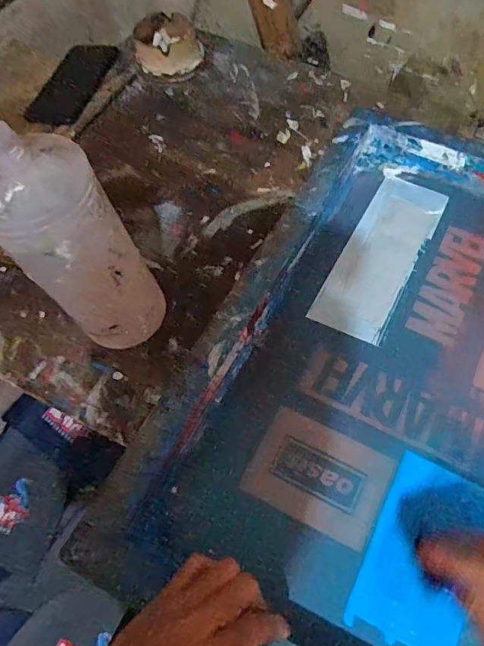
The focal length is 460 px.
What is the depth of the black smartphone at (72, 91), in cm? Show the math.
Opposite edges: (104, 45), (44, 126)
Real size across the line of sight ≈ 13.8 cm
Size in pixels = √((104 - 44)² + (126 - 45)²) = 101 px
Distance from the camera = focal length × real size / size in pixels = 460 × 13.8 / 101 = 62.9 cm
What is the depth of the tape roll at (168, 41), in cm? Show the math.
Opposite edges: (133, 46), (203, 46)
Real size across the line of sight ≈ 9.8 cm
Size in pixels = 203 - 133 = 70 px
Distance from the camera = focal length × real size / size in pixels = 460 × 9.8 / 70 = 64.4 cm
